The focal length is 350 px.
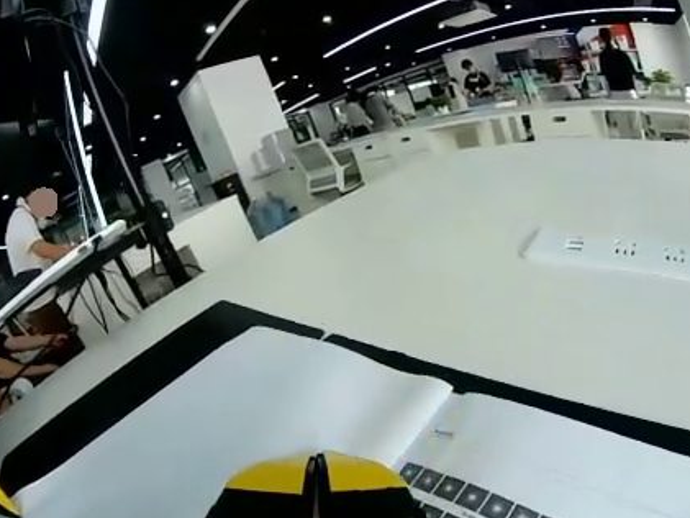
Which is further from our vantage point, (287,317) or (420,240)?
(420,240)

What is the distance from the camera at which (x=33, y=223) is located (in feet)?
5.064

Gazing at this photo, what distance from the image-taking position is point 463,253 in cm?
27.5

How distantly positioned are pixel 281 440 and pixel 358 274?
0.607ft

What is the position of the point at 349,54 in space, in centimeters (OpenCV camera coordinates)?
(16.5, -346.4, 513.2)

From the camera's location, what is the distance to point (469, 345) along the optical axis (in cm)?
17.0

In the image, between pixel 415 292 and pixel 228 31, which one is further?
pixel 228 31

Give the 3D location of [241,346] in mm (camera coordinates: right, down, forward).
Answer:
(-77, 65, 244)

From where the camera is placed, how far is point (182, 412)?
18.4 centimetres

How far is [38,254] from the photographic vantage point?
1.463 metres

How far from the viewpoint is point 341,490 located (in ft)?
0.239

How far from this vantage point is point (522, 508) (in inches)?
2.69

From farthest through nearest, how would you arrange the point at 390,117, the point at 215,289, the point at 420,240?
the point at 390,117
the point at 215,289
the point at 420,240

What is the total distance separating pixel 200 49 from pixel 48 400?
15.541 ft

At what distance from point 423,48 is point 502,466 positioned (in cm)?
637.2

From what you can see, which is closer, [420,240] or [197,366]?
[197,366]

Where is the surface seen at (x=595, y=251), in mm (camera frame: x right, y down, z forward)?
(185, -12, 207)

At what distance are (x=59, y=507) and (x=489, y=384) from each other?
25.5 centimetres

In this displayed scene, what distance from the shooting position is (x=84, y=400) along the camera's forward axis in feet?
0.795

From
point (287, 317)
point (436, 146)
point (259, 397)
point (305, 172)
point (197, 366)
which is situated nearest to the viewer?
point (259, 397)

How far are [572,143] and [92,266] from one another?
0.890 meters

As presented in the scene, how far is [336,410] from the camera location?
0.471ft

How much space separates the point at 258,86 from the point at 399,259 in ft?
15.847
